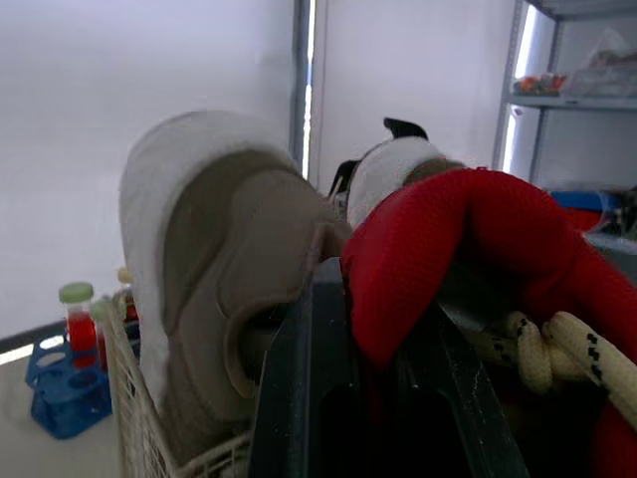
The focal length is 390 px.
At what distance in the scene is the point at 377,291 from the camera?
6.2 centimetres

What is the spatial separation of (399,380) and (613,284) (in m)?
0.042

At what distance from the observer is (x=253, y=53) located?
861mm

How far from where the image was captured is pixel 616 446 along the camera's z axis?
0.198 ft

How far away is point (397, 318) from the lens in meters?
0.062

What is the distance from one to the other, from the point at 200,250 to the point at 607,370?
116mm

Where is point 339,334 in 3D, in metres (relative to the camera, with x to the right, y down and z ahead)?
(0.003, 0.016, 0.063)

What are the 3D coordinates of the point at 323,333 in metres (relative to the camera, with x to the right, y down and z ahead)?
(0.000, 0.016, 0.064)

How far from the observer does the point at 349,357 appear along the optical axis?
0.060 meters

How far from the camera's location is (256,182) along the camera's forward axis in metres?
0.149

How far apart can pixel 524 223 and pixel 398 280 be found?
2.4cm

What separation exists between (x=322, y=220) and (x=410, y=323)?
7.4cm

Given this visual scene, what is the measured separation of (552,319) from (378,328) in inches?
1.32

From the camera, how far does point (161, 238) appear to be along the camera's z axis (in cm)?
13.3

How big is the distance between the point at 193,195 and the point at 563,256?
114 millimetres

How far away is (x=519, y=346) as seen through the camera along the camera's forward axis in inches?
2.82

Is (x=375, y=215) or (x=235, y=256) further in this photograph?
(x=235, y=256)

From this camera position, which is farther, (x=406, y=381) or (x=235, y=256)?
(x=235, y=256)

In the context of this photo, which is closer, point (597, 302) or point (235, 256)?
point (597, 302)

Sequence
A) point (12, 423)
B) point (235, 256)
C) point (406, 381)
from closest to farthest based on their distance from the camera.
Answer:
1. point (406, 381)
2. point (235, 256)
3. point (12, 423)

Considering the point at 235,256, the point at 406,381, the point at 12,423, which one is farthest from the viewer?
the point at 12,423

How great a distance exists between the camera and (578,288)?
70mm

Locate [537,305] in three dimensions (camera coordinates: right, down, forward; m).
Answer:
(0.040, 0.013, 0.073)
